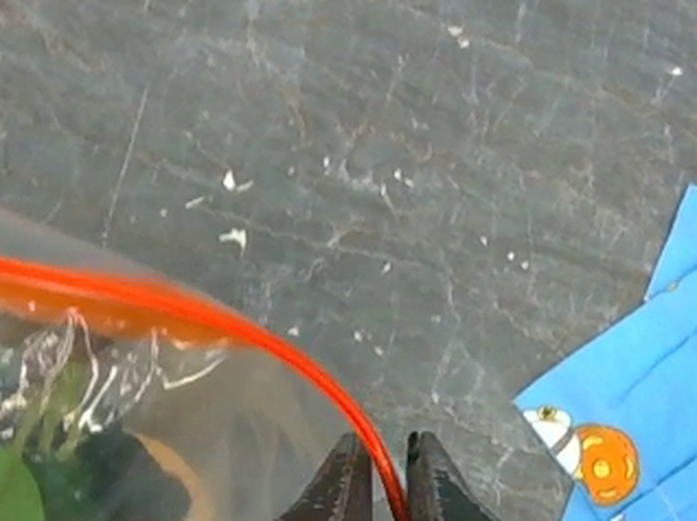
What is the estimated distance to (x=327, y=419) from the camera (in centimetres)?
34.0

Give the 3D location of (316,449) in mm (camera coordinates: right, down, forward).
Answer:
(-12, 75, 336)

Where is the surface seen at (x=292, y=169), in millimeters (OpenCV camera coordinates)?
(-23, -38, 373)

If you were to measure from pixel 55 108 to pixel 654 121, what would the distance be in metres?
0.27

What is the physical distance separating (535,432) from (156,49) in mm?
230

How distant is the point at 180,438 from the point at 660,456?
0.20 meters

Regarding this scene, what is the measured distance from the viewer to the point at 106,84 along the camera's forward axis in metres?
0.38

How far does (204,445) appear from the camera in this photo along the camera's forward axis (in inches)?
13.16

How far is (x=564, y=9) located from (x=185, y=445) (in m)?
0.27

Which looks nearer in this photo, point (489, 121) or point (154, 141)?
point (154, 141)

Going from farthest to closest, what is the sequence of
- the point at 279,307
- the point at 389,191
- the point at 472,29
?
the point at 472,29 → the point at 389,191 → the point at 279,307

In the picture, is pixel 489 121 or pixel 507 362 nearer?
pixel 507 362

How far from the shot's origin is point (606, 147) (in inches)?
15.63

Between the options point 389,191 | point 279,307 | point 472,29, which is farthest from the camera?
point 472,29

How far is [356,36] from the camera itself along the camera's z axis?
1.305 ft

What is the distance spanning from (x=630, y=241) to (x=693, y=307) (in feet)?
0.13

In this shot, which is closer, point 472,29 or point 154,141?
point 154,141

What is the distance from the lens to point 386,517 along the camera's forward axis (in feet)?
1.09

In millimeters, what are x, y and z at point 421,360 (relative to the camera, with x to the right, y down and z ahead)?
(31, 42, 354)

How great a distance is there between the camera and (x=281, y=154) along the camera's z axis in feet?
1.23

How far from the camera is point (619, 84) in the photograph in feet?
1.34

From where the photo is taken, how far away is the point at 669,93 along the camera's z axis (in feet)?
1.35

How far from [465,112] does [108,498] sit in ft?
0.73
